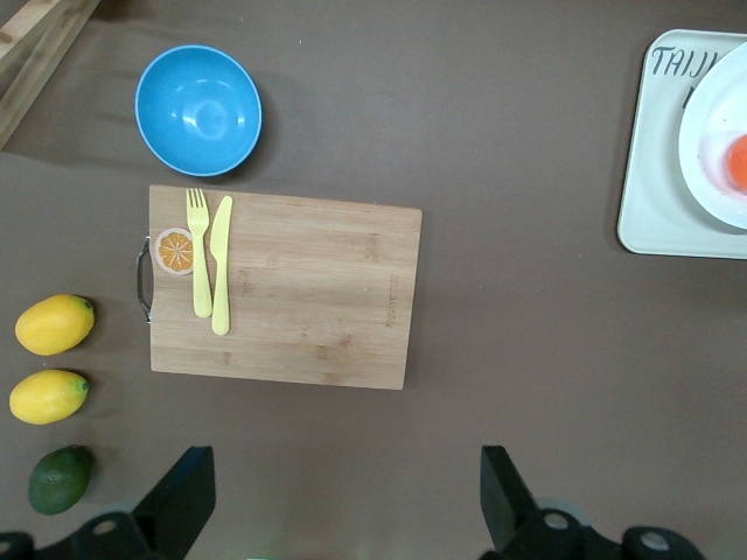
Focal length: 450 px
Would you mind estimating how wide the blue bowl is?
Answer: I'd say 13.4 cm.
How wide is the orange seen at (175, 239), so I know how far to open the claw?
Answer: The orange seen at (175, 239): about 4.6 cm.
